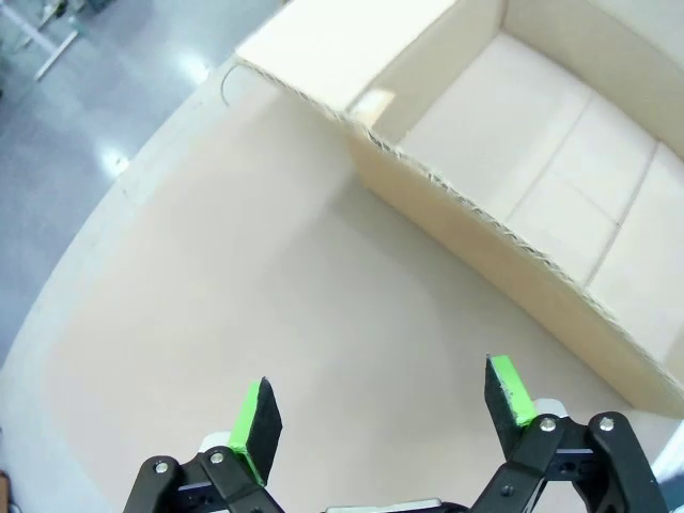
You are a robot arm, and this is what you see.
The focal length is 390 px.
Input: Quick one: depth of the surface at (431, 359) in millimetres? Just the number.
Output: 319
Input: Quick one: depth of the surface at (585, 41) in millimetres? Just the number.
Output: 284
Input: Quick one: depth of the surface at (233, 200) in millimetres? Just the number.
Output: 383
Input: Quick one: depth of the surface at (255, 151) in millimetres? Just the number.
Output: 389
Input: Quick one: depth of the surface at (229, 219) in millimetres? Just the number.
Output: 380
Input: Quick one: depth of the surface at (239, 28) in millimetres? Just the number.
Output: 1624
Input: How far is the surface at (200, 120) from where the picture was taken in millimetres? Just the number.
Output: 1532
